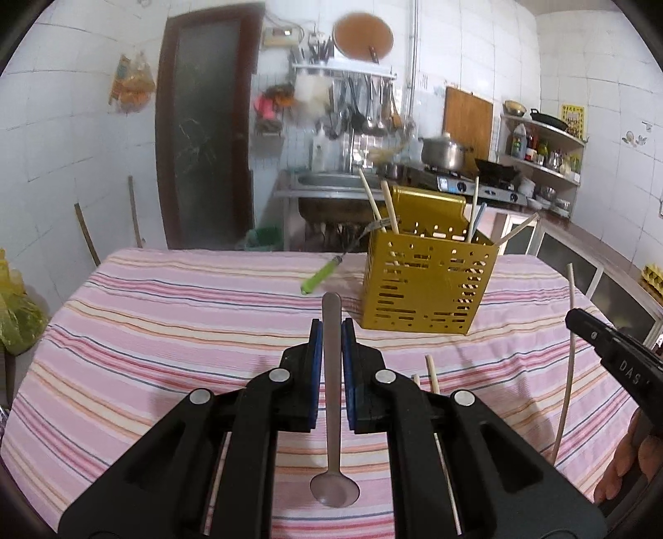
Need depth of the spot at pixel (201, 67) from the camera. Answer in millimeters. 1041 mm.
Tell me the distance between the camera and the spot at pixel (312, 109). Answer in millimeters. 1185 mm.
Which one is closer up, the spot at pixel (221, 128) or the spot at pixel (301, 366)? The spot at pixel (301, 366).
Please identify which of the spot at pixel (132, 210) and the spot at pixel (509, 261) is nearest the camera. The spot at pixel (509, 261).
